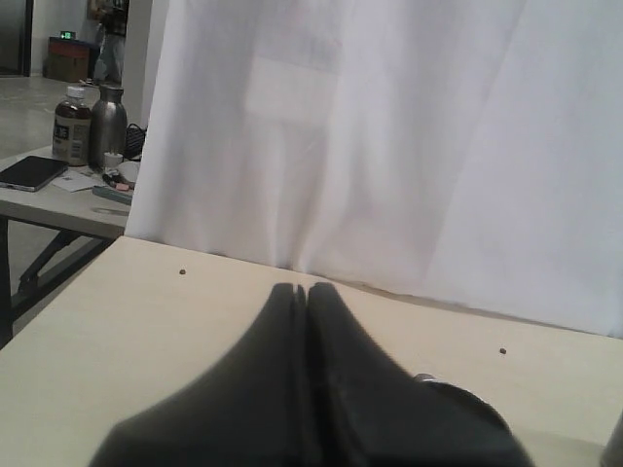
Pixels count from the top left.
what is distance of the pale beige tabletop at <147, 321> to the camera
Give it in m. Answer in JSON.
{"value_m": 0.539}

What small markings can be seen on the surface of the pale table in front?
Small dark round spots

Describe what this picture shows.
A dark gripper reaches over a pale table with a round dark object partly hidden behind it, while a white curtain hangs behind and another table with bottles and other items stands in the background on the left.

Depth reading at the white curtain at <389, 147>? Give it in m. Answer in JSON.
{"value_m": 0.677}

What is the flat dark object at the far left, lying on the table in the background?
It looks like a smartphone

